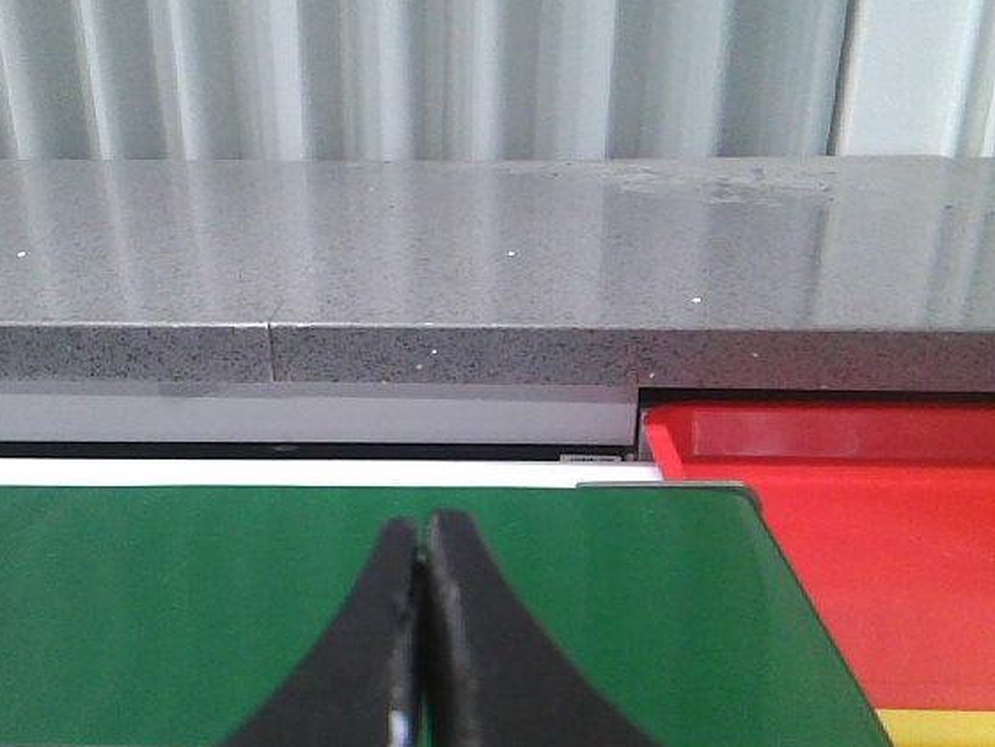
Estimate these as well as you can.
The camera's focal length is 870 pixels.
Would a robot be mistaken if it reported that the yellow strip seen at [949, 744] appears left of the green conveyor belt seen at [34, 616] in the camera image? Yes.
If the photo were rotated 180 degrees, which side of the green conveyor belt seen at [34, 616] would the yellow strip seen at [949, 744] be on, right or left? Left.
